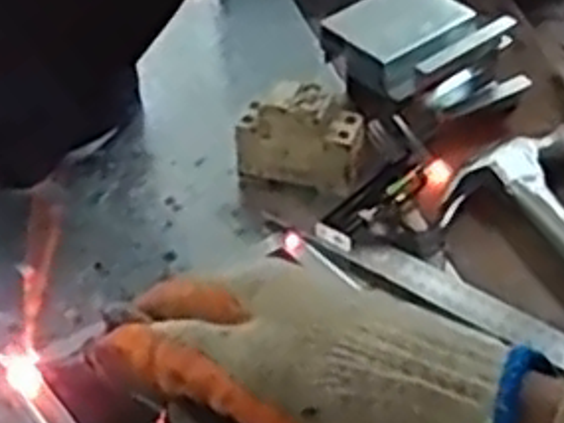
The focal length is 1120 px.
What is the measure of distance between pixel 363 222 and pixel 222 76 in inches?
9.78

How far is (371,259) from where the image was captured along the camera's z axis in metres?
0.73

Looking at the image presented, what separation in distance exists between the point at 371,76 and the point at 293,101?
8.7cm

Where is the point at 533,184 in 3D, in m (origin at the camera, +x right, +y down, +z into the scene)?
(0.172, -0.018, 0.764)

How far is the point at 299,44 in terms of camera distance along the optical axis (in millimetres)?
953

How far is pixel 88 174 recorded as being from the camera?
83.2 cm

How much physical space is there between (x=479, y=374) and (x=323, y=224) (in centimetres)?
37.7

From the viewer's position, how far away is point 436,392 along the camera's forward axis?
376 mm

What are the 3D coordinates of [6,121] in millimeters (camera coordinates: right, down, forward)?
(-194, -63, 799)

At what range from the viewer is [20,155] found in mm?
809

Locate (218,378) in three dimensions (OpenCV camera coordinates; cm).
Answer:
(-2.2, 5.9, 39.4)

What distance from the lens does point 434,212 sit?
0.78 metres

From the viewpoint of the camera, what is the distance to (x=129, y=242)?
77.0 cm

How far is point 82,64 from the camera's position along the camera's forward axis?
31.43 inches

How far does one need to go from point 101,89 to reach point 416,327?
476mm

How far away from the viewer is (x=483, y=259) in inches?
29.28

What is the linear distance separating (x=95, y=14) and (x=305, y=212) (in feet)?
0.66
